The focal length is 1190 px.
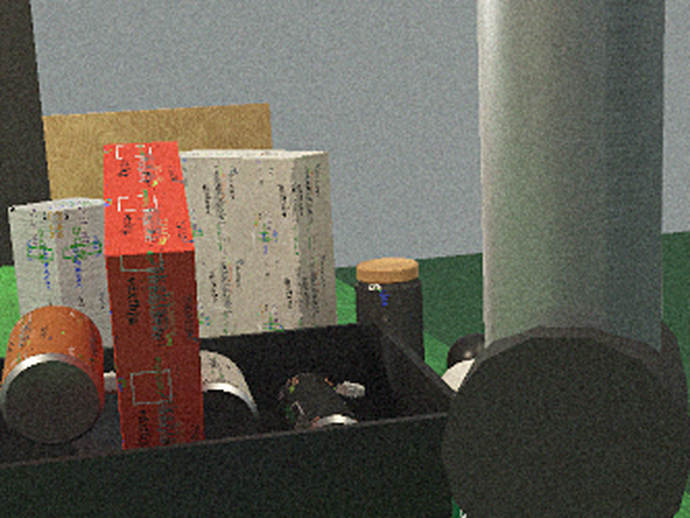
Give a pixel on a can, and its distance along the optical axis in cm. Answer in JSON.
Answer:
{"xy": [52, 376], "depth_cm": 86.5}

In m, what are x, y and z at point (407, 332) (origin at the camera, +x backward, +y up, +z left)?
(-1.135, -0.071, -0.060)

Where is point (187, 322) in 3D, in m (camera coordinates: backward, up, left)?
(-0.789, -0.042, 0.104)

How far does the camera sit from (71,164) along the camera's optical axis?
1.99 metres

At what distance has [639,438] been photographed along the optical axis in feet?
1.54

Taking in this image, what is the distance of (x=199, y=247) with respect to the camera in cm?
114.7

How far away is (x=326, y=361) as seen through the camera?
43.29 inches

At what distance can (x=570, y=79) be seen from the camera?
1.527 ft

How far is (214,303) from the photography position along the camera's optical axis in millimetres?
1151

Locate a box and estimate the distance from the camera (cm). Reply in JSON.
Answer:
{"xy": [152, 295], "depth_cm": 77.6}

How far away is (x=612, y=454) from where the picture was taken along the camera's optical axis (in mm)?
472

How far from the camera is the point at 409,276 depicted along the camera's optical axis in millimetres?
1131
